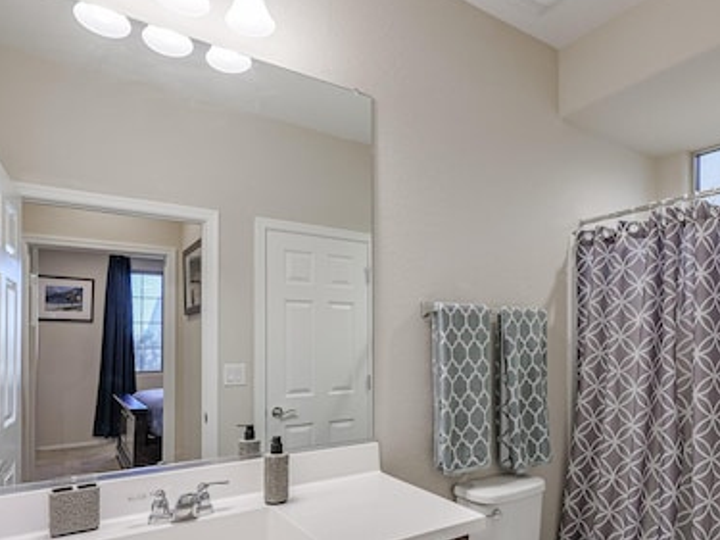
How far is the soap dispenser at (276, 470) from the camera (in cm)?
136.8
